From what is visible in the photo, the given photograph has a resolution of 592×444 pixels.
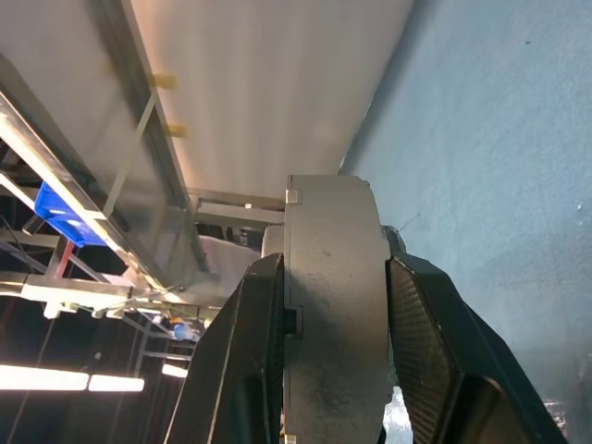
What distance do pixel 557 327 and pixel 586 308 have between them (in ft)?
0.063

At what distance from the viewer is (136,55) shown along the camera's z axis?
592mm

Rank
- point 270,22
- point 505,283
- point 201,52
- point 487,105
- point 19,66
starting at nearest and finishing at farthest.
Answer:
1. point 505,283
2. point 487,105
3. point 19,66
4. point 270,22
5. point 201,52

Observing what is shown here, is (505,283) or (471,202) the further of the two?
(471,202)

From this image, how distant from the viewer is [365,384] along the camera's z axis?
0.271ft

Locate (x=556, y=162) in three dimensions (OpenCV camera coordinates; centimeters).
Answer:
(14.6, -3.3, 19.7)

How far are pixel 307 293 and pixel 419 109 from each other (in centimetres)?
38.6

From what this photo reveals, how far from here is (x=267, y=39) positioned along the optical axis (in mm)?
567

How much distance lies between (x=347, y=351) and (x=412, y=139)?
0.387 meters

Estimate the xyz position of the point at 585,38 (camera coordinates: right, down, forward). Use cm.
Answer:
(15.8, -9.9, 19.4)

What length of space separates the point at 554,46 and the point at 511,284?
14.4cm

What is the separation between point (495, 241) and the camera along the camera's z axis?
240 mm

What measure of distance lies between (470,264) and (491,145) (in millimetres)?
87

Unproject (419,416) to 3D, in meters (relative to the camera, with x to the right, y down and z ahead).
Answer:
(0.025, 0.037, 0.070)

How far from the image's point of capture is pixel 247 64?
62.1cm

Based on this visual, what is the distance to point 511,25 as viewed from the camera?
0.260 m

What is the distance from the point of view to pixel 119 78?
1.936ft

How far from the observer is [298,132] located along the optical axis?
76.7cm

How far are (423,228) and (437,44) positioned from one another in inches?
7.87

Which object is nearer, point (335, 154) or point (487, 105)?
point (487, 105)

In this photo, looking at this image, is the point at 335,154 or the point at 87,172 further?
the point at 335,154

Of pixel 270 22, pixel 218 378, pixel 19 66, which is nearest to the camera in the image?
pixel 218 378

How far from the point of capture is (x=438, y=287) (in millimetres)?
72
